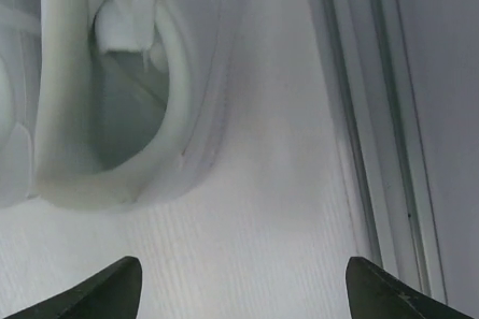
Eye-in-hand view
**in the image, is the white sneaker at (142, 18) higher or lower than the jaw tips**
higher

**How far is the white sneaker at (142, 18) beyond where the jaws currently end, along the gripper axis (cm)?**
8.3 centimetres

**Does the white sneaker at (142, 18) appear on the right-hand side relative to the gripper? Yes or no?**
no

